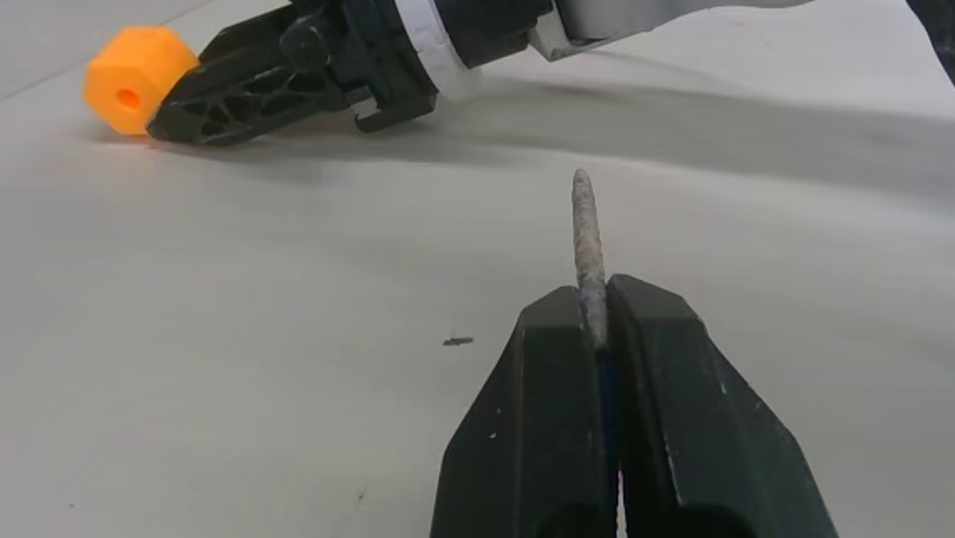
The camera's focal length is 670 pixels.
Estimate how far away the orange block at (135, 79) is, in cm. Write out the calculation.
Actual size ≈ 3.9 cm
Edge pixels: (100, 115), (178, 37)
Size in pixels = √((178 - 100)² + (115 - 37)²) = 110 px
Distance = focal length · actual size / size in pixels = 670 · 3.9 / 110 = 23.8 cm
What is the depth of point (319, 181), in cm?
22.4
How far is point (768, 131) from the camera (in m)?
0.26
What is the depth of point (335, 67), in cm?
21.4
